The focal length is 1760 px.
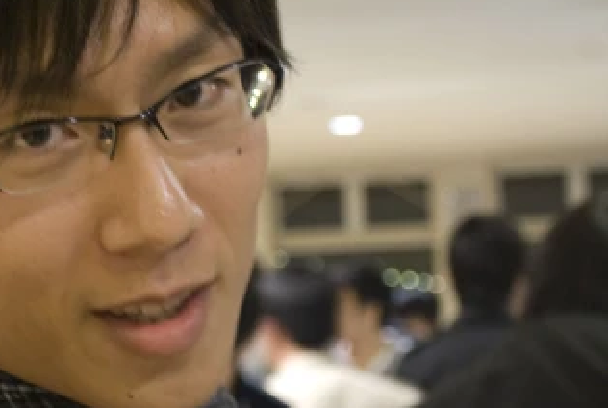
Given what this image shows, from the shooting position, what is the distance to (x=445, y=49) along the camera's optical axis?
463 inches

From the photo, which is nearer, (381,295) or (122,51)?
(122,51)

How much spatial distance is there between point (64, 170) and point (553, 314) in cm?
227

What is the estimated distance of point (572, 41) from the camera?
11.8m

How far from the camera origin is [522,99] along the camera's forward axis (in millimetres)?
14777

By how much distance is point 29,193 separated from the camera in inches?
32.1

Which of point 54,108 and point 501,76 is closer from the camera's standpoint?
point 54,108

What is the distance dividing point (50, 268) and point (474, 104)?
1425 cm

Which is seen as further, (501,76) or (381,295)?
(501,76)

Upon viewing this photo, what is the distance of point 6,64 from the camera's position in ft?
2.66

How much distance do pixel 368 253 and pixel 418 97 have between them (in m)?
6.72

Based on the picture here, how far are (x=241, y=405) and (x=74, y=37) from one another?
0.46 metres

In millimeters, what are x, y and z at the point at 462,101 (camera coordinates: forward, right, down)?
(14649, 1296, -846)

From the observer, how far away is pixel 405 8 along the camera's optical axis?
10117 millimetres

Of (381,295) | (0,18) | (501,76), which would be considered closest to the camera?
(0,18)

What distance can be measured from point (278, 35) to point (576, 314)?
211 centimetres

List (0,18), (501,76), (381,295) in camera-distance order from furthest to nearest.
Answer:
(501,76) > (381,295) > (0,18)

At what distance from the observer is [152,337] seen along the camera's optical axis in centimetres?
84

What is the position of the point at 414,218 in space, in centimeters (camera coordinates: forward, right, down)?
(2065, 128, 17)

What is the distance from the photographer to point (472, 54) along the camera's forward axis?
12113 millimetres

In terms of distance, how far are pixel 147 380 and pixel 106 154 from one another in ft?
0.37

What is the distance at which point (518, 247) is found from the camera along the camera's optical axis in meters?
5.36

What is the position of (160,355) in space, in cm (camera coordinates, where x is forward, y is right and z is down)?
(85, -7, 7)
